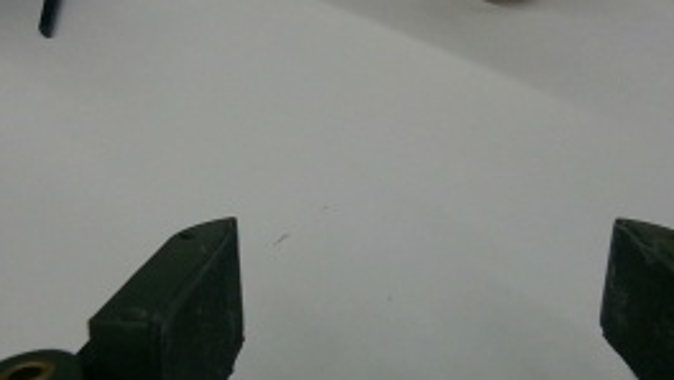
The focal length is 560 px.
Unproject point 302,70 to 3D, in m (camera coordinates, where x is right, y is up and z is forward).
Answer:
(-0.015, 0.053, 0.251)

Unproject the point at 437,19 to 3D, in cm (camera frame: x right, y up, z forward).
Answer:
(5.1, 8.5, 27.6)

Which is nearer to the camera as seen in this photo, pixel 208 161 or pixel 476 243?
pixel 476 243

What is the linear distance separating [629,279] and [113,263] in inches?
5.99

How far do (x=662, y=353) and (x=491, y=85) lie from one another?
0.173m

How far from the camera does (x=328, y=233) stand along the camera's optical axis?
18.7cm

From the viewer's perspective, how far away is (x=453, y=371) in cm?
15.0

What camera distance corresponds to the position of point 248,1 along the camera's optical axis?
11.60 inches

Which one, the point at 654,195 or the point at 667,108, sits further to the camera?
the point at 667,108

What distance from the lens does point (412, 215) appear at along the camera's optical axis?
19.0cm

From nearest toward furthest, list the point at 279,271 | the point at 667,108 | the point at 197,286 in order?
the point at 197,286 < the point at 279,271 < the point at 667,108

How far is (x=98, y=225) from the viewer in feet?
0.635

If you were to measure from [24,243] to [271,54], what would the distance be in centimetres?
13.0

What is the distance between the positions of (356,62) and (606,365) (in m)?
0.164

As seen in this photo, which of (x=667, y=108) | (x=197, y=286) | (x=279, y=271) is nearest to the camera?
(x=197, y=286)

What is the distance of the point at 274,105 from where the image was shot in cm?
23.4

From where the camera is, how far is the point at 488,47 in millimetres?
259

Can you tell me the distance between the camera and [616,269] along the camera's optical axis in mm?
95

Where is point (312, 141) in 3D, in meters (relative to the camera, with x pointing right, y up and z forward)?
(-0.009, 0.019, 0.218)

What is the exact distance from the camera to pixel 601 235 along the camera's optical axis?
0.592ft

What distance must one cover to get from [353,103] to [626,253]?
0.511 feet
